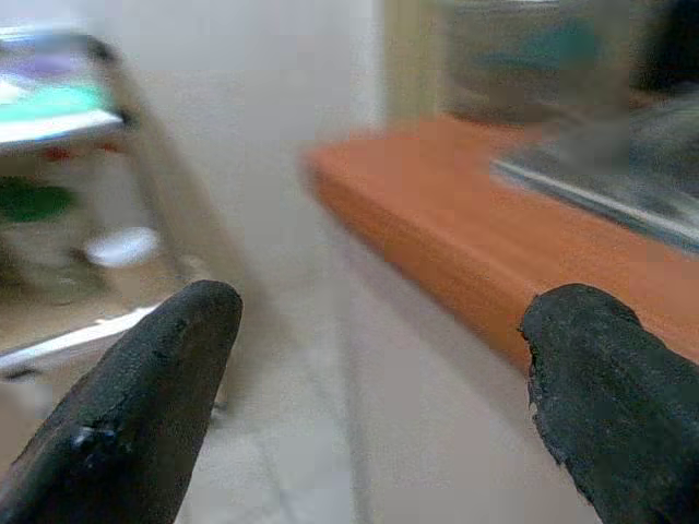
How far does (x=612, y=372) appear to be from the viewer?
70 millimetres

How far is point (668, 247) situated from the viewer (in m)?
0.164

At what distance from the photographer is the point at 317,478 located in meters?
0.860

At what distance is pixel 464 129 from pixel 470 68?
0.045m

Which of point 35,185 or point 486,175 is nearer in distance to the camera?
point 486,175

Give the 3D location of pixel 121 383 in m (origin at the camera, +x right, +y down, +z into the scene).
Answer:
(-0.032, 0.017, 0.061)

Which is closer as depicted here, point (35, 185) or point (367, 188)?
point (367, 188)

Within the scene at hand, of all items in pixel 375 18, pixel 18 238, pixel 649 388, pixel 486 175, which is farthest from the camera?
pixel 375 18

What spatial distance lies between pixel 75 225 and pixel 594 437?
3.120 feet

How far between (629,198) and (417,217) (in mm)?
93

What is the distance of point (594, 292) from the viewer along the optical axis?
0.291 feet

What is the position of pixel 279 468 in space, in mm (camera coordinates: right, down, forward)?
(-138, 423, 885)

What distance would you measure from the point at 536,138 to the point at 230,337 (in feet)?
0.780

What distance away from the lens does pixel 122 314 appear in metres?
0.817

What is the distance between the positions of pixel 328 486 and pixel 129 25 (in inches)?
38.89

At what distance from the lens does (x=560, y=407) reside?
83mm

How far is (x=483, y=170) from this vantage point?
239mm

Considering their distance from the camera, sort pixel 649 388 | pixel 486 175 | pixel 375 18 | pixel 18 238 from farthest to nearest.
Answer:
pixel 375 18 > pixel 18 238 > pixel 486 175 > pixel 649 388

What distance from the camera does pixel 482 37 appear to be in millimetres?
286

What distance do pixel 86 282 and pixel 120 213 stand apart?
150 mm

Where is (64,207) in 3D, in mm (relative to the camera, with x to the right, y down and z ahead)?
(-535, -97, 830)

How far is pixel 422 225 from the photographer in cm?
20.2

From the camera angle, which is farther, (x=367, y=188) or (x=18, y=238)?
(x=18, y=238)
